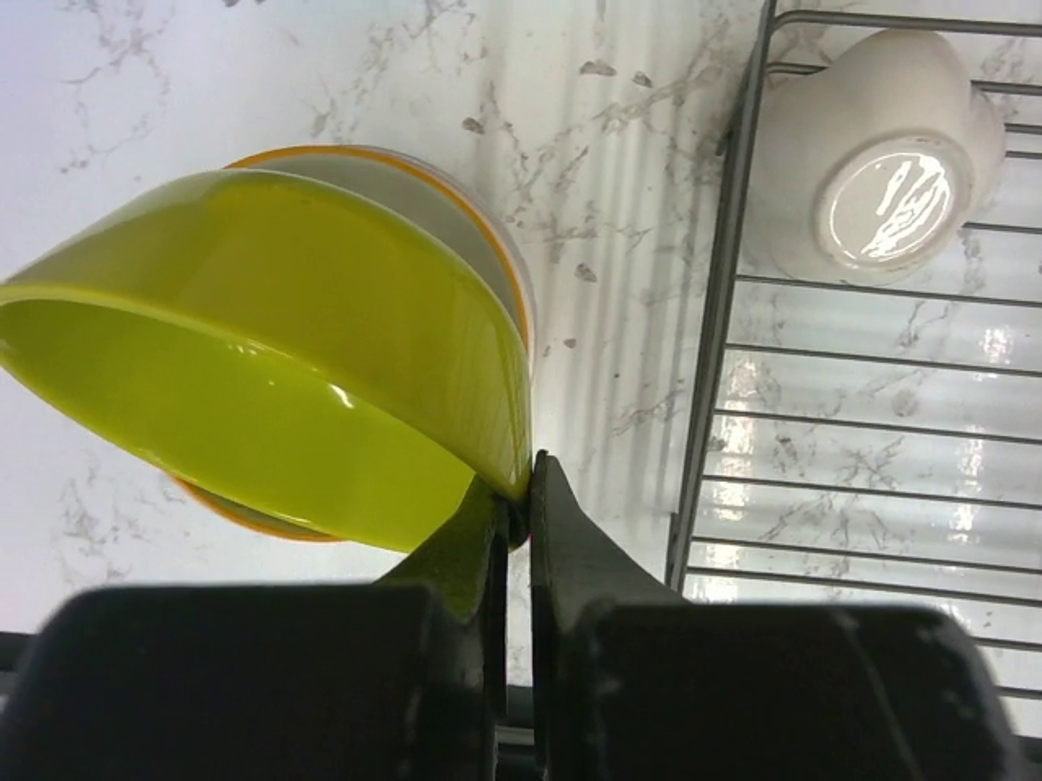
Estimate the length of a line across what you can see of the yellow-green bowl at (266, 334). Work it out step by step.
Real span ≈ 8.8 cm
Opposite edges: (49, 254), (528, 438)
Span in the image = √((528 − 49)² + (438 − 254)²) = 513 px
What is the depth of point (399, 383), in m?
0.101
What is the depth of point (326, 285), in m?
0.102
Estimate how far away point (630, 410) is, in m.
0.312
